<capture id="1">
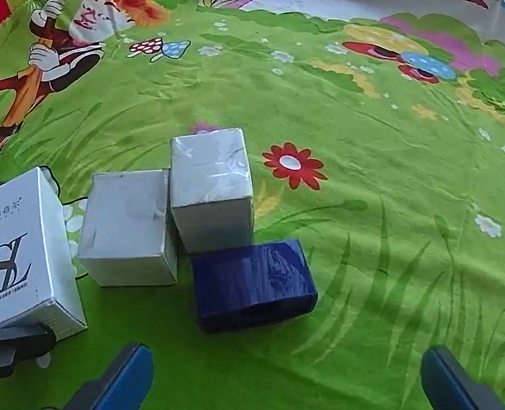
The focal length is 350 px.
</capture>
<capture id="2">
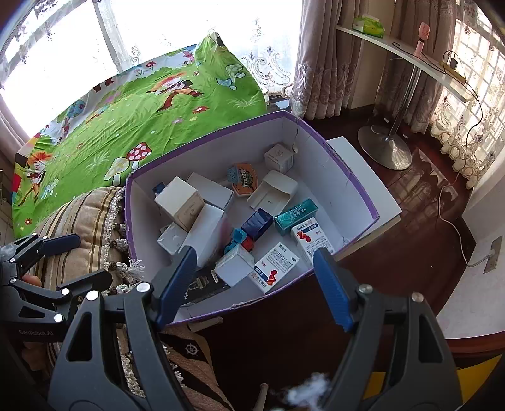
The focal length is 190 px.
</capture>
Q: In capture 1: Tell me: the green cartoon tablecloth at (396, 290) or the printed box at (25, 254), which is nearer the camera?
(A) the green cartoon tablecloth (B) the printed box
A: (B) the printed box
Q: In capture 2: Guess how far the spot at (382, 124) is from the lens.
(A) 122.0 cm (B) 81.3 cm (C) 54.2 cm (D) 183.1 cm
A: (A) 122.0 cm
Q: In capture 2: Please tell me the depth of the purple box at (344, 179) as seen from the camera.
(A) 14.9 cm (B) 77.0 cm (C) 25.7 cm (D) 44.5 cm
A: (C) 25.7 cm
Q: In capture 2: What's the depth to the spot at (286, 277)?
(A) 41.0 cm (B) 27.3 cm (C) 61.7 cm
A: (B) 27.3 cm
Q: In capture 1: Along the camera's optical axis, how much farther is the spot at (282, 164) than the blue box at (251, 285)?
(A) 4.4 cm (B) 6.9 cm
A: (B) 6.9 cm
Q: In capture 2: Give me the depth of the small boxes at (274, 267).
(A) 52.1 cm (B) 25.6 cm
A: (B) 25.6 cm
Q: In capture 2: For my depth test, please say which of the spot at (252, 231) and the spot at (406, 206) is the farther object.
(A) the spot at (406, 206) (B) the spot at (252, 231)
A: (A) the spot at (406, 206)
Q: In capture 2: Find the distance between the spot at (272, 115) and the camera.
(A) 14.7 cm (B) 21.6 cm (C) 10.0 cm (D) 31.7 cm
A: (D) 31.7 cm
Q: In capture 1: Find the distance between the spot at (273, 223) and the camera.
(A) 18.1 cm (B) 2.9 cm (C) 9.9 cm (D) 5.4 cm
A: (A) 18.1 cm
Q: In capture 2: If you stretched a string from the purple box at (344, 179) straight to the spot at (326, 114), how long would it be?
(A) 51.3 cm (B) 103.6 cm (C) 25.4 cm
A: (B) 103.6 cm
